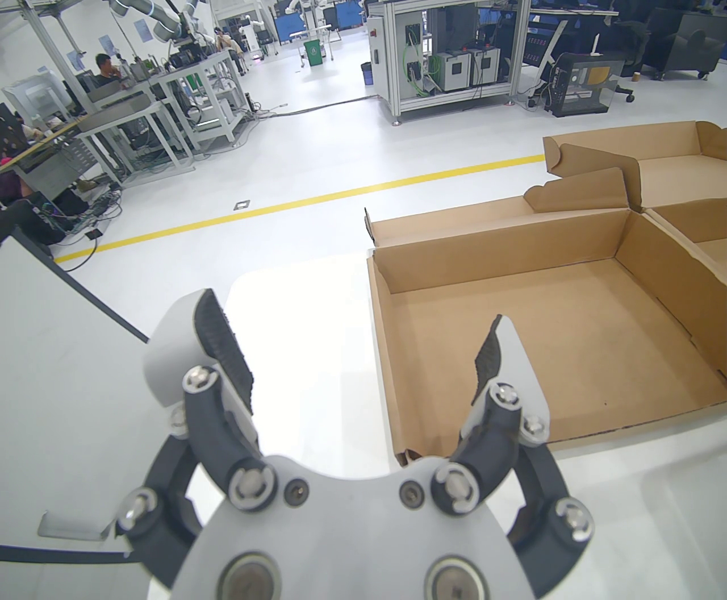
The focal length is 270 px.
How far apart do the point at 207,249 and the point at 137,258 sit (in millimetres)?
612

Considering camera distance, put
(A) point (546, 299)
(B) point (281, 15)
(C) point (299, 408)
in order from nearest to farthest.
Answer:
1. (C) point (299, 408)
2. (A) point (546, 299)
3. (B) point (281, 15)

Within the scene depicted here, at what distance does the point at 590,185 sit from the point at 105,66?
16.377 ft

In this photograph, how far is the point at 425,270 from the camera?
0.340m

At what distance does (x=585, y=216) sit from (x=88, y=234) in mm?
3291

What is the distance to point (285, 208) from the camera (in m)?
1.982

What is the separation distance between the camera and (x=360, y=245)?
1562mm

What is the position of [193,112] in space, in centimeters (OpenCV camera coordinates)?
(-187.2, -221.9, 301.4)

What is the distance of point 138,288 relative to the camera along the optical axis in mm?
1692

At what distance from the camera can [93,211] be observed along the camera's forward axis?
2665 mm

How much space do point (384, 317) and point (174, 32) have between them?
3.985m

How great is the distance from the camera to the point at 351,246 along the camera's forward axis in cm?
156.1

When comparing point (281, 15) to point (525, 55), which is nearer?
point (525, 55)

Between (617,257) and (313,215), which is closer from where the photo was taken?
(617,257)

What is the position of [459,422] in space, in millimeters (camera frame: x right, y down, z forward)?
(95, 107, 242)

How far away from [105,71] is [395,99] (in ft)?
11.611

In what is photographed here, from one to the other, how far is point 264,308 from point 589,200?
1.563 feet

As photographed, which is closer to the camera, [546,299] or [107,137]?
[546,299]

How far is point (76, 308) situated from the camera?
414 millimetres

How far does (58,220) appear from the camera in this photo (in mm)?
2432

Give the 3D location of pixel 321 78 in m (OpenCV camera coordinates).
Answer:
(-0.556, -3.744, 4.375)

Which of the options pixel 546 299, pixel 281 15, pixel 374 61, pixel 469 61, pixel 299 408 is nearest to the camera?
pixel 299 408

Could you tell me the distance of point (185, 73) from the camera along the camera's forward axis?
2.633 meters
